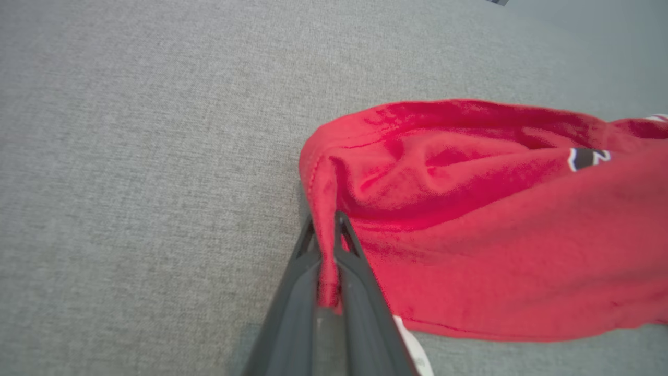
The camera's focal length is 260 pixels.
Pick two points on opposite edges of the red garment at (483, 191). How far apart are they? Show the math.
Real size ≈ 12.3 cm
Opposite edges: (483, 102), (483, 338)
Size in the image = 338 - 102 = 236 px
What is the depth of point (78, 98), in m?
0.122
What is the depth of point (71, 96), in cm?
12.2
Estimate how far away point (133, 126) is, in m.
0.120
